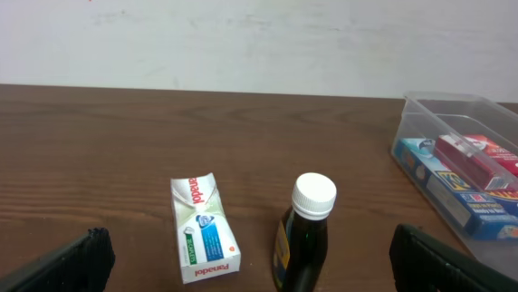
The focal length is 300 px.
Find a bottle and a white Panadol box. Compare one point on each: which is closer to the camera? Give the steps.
Bottle: at (300, 253), depth ≈ 22.1 cm
White Panadol box: at (209, 253), depth ≈ 24.8 cm
Compare the depths: 22.1 < 24.8
Closer to the camera: bottle
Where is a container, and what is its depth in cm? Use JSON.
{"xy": [453, 116], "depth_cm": 43.0}
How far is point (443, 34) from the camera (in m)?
0.58
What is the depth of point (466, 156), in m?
0.31
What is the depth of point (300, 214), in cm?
20.8
